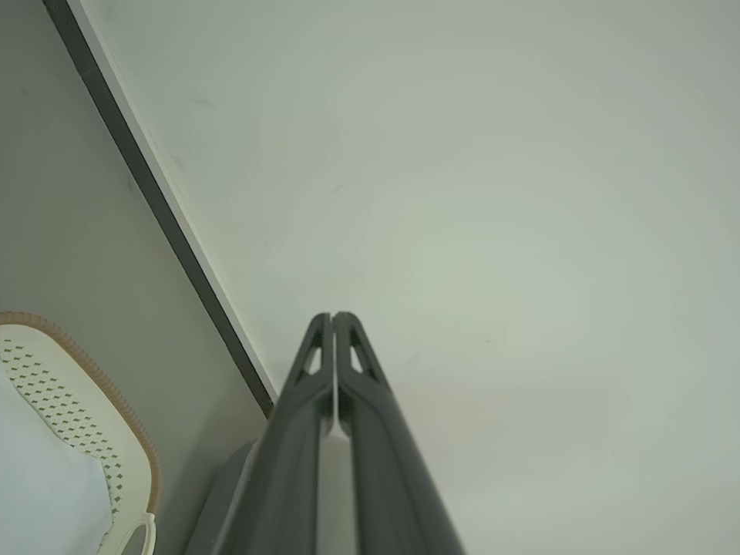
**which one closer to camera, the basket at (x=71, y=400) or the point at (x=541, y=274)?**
The basket at (x=71, y=400) is in front.

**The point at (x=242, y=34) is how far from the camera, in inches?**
Depth: 22.7 in.

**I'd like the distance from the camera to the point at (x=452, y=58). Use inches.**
I'd say 23.4 in.

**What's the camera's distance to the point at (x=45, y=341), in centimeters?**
It's about 32.9 cm away.

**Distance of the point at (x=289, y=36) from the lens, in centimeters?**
58.0 cm, roughly.

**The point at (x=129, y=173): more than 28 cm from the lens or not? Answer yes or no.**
yes

